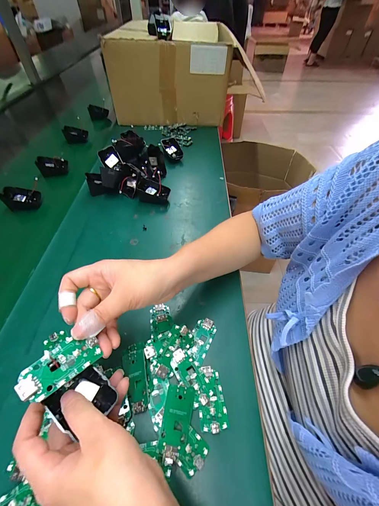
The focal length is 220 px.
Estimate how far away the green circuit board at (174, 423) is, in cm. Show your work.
Opposite edges: (177, 385), (163, 462)
Actual size ≈ 8.4 cm
Size in pixels = √((177 - 163)² + (462 - 385)²) = 78 px
Depth = focal length × actual size / size in pixels = 220 × 8.4 / 78 = 23.7 cm
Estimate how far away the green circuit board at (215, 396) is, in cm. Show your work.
Opposite edges: (205, 366), (216, 434)
Actual size ≈ 8.0 cm
Size in pixels = √((216 - 205)² + (434 - 366)²) = 69 px
Depth = focal length × actual size / size in pixels = 220 × 8.0 / 69 = 25.5 cm
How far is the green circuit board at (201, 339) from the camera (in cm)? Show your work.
Opposite edges: (211, 320), (194, 360)
Actual size ≈ 6.1 cm
Size in pixels = √((211 - 194)² + (360 - 320)²) = 43 px
Depth = focal length × actual size / size in pixels = 220 × 6.1 / 43 = 31.2 cm
